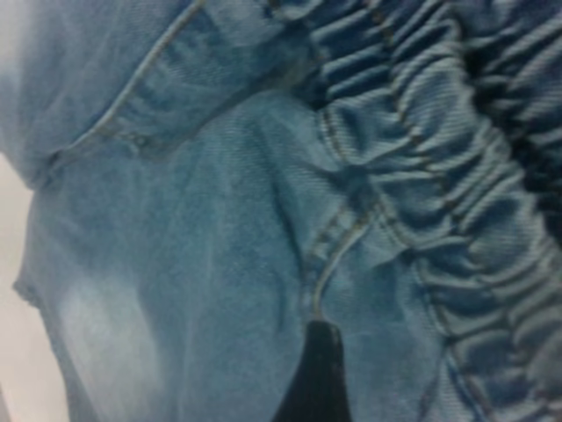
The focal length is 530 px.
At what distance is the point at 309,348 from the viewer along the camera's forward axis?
110 millimetres

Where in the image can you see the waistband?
(421,176)

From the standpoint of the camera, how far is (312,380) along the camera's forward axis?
9.7cm
